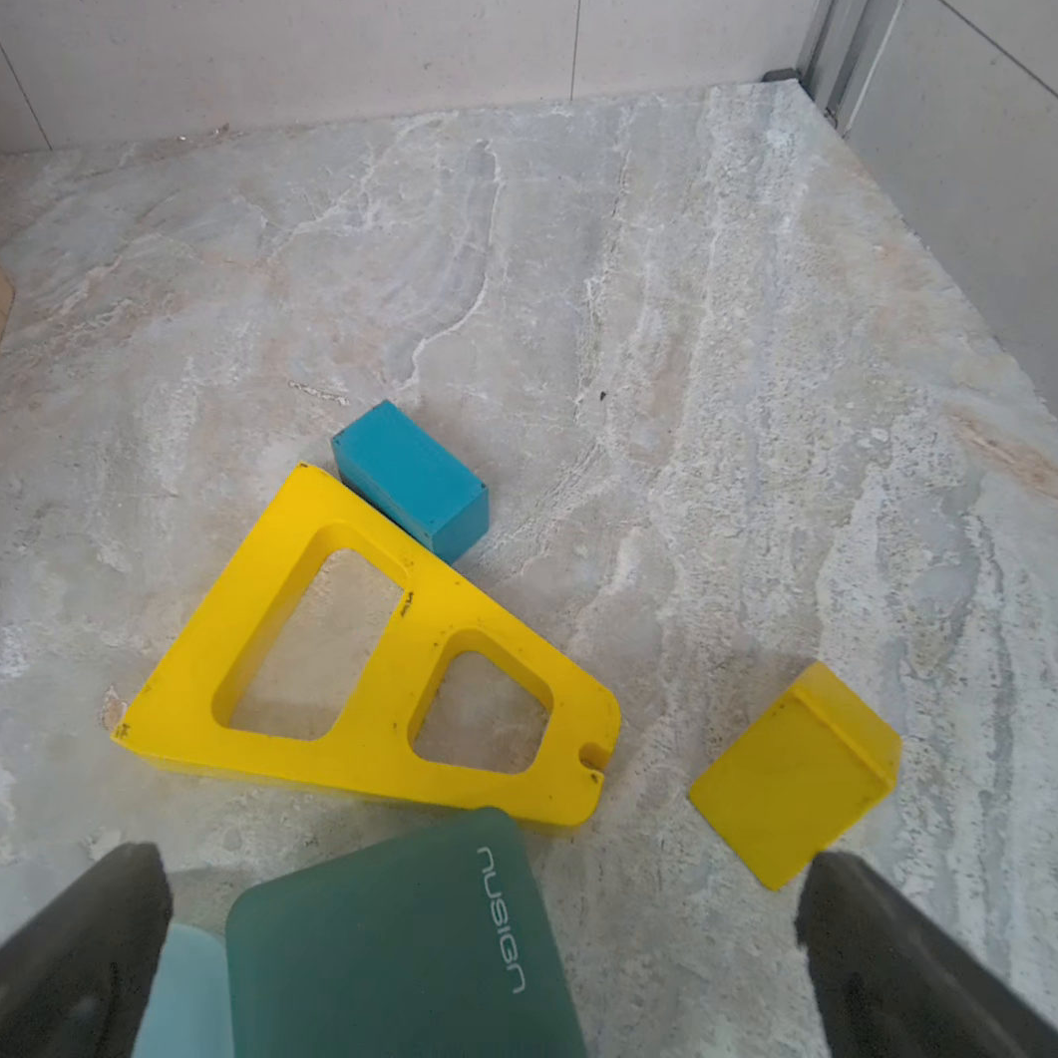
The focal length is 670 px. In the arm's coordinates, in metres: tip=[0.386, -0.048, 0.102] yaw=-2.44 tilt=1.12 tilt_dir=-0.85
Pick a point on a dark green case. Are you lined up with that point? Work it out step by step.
Dark green case: pixel (400, 937)
Spot straight below the gripper: (493, 937)
Offset right in the picture ≈ -0.021 m
Offset up in the picture ≈ 0.000 m
Picture right, in the arm's axes = (cos(yaw), sin(yaw)) = (cos(-2.44), sin(-2.44)) = (-0.764, -0.645)
Picture up, in the arm's axes = (-sin(yaw), cos(yaw)) = (0.645, -0.764)
Move = offset right · picture right + offset up · picture up = -0.021 · (-0.764, -0.645) + 0.000 · (0.645, -0.764) = (0.016, 0.014) m
New position = tip + move = (0.386, -0.048) + (0.016, 0.014) = (0.402, -0.034) m
Distance to move = √(0.016² + 0.014²) = 0.021 m
Lined up (within 0.02 m)? 0.021 ≥ 0.02, so no
